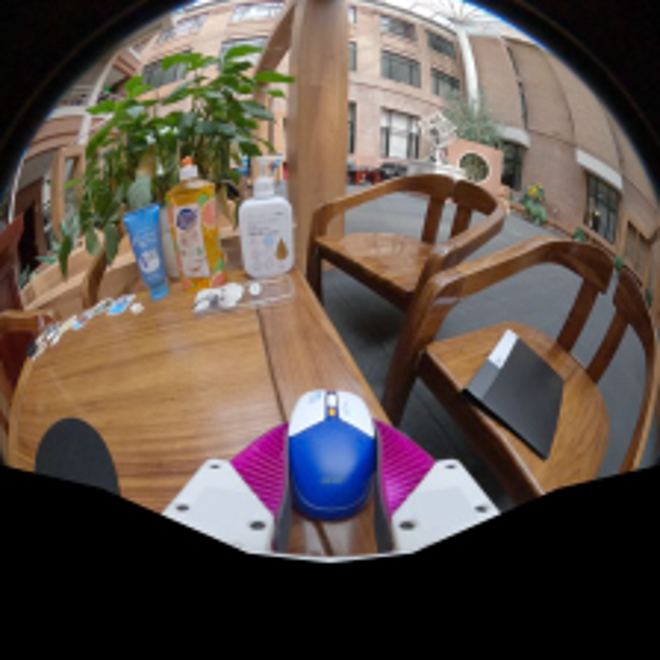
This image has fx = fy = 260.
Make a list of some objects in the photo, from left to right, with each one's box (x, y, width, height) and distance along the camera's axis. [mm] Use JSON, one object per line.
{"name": "blue tube", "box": [124, 203, 44, 98], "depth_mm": 295}
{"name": "orange soap bottle", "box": [165, 159, 62, 133], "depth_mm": 310}
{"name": "white pump bottle", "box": [239, 156, 56, 124], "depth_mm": 354}
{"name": "wooden chair", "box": [306, 174, 201, 135], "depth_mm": 840}
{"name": "black folder", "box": [463, 330, 100, 130], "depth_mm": 410}

